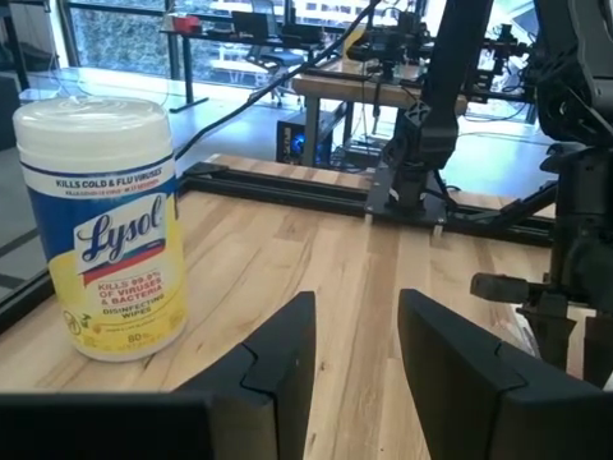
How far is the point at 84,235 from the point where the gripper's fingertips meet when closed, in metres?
0.268

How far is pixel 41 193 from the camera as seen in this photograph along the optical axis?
0.981 feet

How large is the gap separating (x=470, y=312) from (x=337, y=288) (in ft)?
0.505

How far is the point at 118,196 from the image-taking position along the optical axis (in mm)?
302

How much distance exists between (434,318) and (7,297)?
0.461 metres

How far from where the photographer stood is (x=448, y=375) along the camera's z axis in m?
0.073

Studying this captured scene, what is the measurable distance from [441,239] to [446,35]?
0.279 meters

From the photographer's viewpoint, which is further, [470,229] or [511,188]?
[511,188]

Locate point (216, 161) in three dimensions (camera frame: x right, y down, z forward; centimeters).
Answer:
(-17.1, -13.0, 79.9)

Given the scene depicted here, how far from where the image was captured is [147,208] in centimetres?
32.1

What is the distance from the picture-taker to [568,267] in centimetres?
33.3

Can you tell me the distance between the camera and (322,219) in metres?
0.644

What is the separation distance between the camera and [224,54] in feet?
14.799

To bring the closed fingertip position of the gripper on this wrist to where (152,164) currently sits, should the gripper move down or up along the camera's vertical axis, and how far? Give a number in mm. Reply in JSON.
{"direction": "up", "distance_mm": 69}

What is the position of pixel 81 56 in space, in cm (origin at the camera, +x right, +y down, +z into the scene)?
(-272.4, -209.4, 509.1)

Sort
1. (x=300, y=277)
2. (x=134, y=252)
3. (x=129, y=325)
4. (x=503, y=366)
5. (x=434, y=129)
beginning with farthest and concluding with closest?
(x=434, y=129) → (x=300, y=277) → (x=129, y=325) → (x=134, y=252) → (x=503, y=366)

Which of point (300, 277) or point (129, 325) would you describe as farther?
point (300, 277)

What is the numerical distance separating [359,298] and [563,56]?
0.308 meters

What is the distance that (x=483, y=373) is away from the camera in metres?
0.062

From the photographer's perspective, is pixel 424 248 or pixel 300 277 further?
pixel 424 248

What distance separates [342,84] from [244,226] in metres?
1.371

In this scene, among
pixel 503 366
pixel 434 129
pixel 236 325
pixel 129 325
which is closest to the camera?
pixel 503 366

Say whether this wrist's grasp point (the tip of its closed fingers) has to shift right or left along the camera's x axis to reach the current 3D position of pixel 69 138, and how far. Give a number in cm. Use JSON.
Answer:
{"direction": "left", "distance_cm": 17.1}

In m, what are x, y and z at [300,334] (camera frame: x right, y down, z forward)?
(-0.001, 0.020, 0.077)

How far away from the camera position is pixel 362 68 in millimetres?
1964

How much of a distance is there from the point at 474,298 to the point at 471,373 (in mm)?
459

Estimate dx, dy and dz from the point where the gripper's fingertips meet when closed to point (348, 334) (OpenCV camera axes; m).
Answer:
(0.028, 0.086, 0.312)
